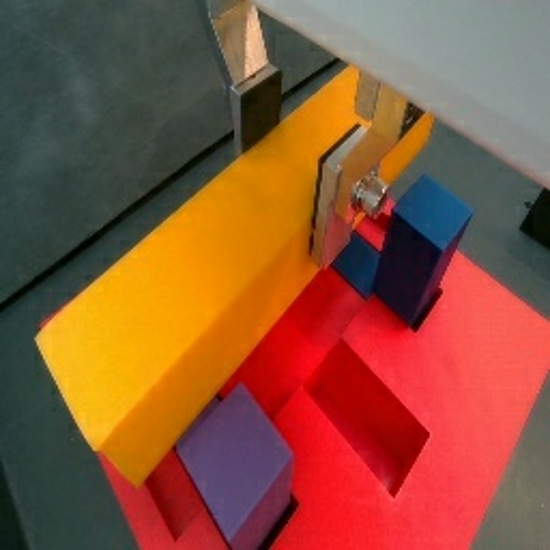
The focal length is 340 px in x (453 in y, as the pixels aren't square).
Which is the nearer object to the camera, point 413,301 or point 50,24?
point 413,301

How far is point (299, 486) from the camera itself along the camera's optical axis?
16.3 centimetres

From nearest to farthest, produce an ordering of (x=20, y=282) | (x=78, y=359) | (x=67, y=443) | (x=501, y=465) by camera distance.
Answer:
1. (x=78, y=359)
2. (x=501, y=465)
3. (x=67, y=443)
4. (x=20, y=282)

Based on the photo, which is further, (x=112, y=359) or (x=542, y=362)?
(x=542, y=362)

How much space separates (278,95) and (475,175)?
298 mm

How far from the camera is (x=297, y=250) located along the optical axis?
0.410ft

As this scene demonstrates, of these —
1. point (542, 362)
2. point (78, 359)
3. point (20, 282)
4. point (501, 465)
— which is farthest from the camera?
point (20, 282)

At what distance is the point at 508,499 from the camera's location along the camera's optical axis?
20.7 centimetres

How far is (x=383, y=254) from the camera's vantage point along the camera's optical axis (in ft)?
0.633

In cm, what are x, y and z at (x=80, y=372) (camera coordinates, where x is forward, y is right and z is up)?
(9.3, -5.2, -2.0)

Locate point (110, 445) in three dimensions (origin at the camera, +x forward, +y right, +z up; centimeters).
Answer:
(8.8, -4.2, -3.3)

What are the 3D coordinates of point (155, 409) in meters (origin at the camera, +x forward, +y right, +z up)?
(0.098, -0.033, -0.029)

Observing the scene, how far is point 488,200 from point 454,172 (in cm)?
4.0

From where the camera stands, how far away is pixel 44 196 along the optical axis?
0.292 metres

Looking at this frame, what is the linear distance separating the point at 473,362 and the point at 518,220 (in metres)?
0.187

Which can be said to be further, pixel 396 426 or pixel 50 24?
pixel 50 24

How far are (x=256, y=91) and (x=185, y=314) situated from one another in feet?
0.229

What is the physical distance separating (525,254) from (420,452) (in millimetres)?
210

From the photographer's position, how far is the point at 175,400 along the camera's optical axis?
0.104 meters

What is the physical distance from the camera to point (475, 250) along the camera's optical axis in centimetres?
30.0

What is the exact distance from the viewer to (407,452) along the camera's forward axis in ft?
0.645

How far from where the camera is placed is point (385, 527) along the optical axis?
0.154 meters

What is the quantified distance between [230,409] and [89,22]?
0.317 meters
